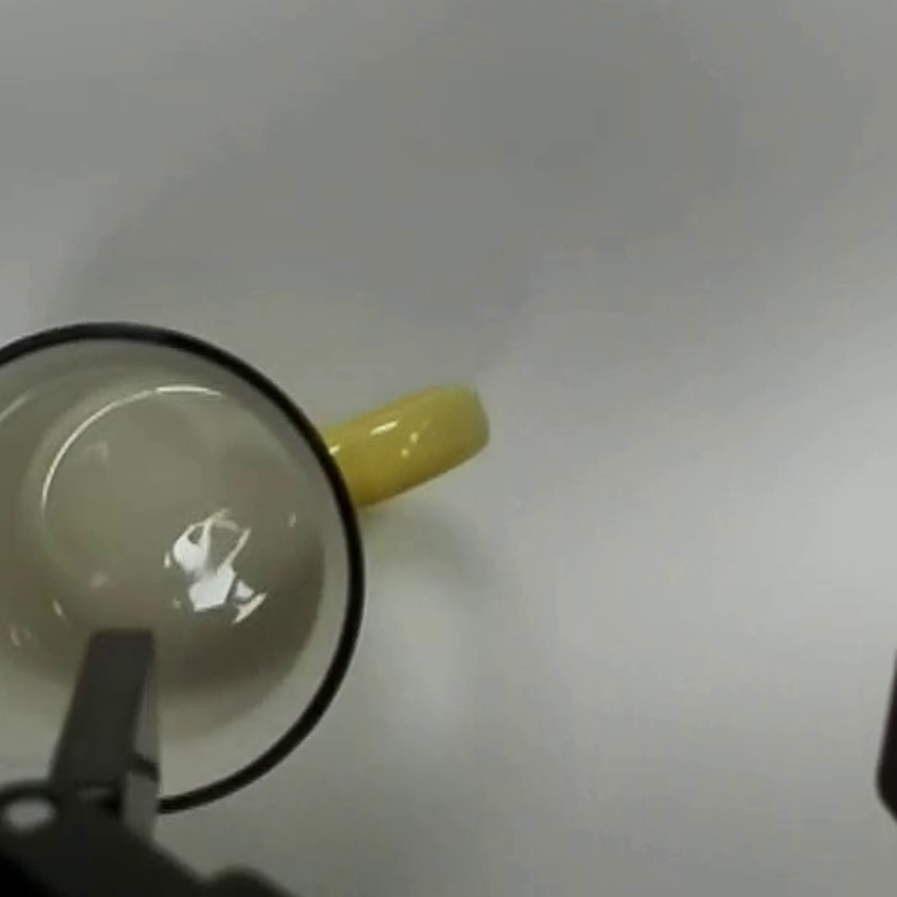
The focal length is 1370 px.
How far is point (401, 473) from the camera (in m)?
0.28
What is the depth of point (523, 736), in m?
0.33
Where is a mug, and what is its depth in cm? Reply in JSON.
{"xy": [121, 490], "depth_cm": 32.4}
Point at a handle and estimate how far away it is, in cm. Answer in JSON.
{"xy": [410, 440], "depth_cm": 28.0}
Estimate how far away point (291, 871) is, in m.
0.34
